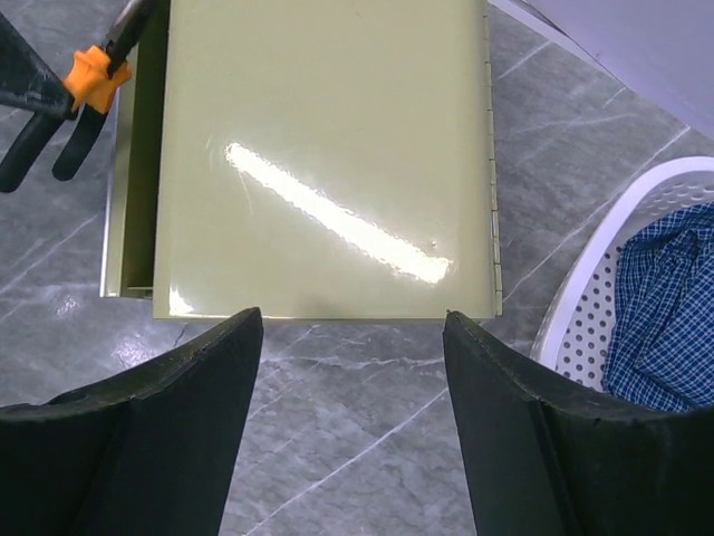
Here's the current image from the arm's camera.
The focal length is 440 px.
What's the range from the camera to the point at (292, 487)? About 34.9 centimeters
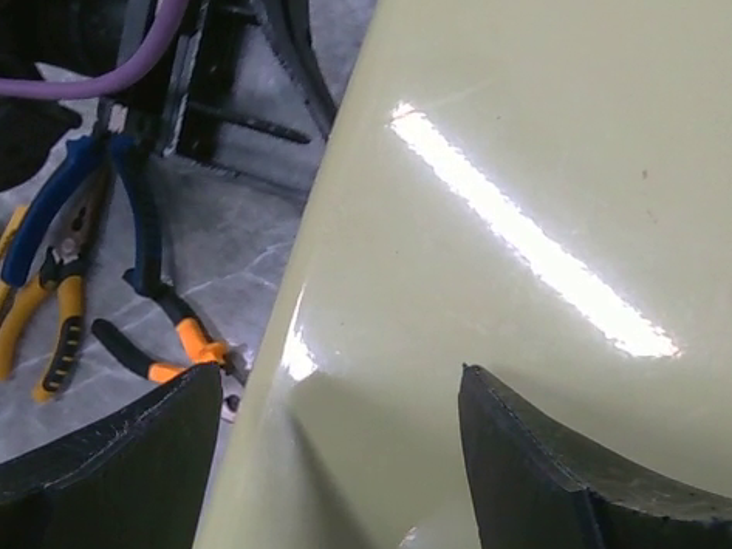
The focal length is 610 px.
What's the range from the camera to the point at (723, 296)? About 13.7 centimeters
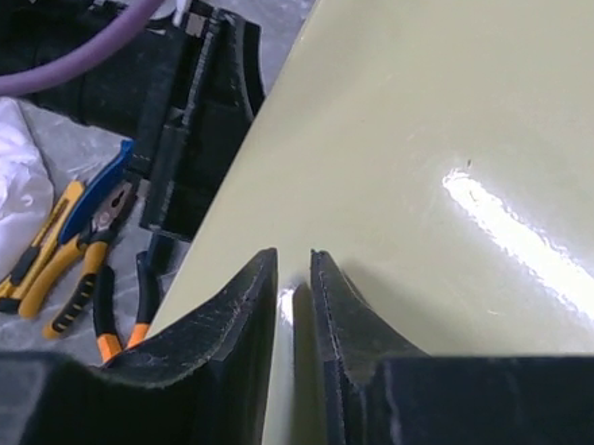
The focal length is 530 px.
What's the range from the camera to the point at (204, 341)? About 8.5 centimeters
